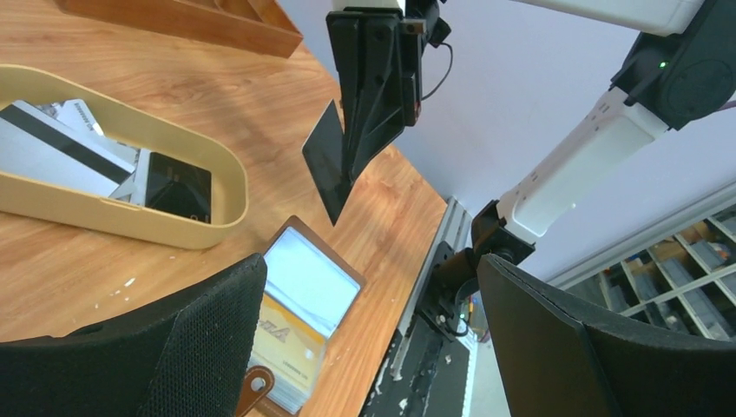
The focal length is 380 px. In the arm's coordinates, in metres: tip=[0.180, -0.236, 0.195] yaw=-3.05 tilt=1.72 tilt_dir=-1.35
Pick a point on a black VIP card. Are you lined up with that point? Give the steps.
Black VIP card: at (180, 182)
Spot straight below the gripper: (182, 413)
Error right in the image ≈ -0.083 m
Error up in the image ≈ 0.168 m
Image right, in the arm's axes = (cos(yaw), sin(yaw)) = (cos(-3.05), sin(-3.05)) = (-0.996, -0.091)
Image up, in the arm's axes = (-sin(yaw), cos(yaw)) = (0.091, -0.996)
Move = error right × image right + error up × image up = -0.083 × (-0.996, -0.091) + 0.168 × (0.091, -0.996) = (0.098, -0.160) m
New position = tip + move = (0.180, -0.236) + (0.098, -0.160) = (0.278, -0.396) m
Length of the move = √(0.098² + (-0.160)²) = 0.188 m
Lined up (within 0.02 m)? 0.188 ≥ 0.02, so no
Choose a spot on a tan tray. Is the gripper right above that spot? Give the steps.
Tan tray: at (31, 199)
Spot straight below the gripper: (182, 413)
Error right in the image ≈ -0.144 m
Error up in the image ≈ 0.080 m
Image right, in the arm's axes = (cos(yaw), sin(yaw)) = (cos(-3.05), sin(-3.05)) = (-0.996, -0.091)
Image up, in the arm's axes = (-sin(yaw), cos(yaw)) = (0.091, -0.996)
Move = error right × image right + error up × image up = -0.144 × (-0.996, -0.091) + 0.080 × (0.091, -0.996) = (0.151, -0.067) m
New position = tip + move = (0.180, -0.236) + (0.151, -0.067) = (0.331, -0.303) m
Length of the move = √(0.151² + (-0.067)²) = 0.165 m
Lined up (within 0.02 m)? 0.165 ≥ 0.02, so no
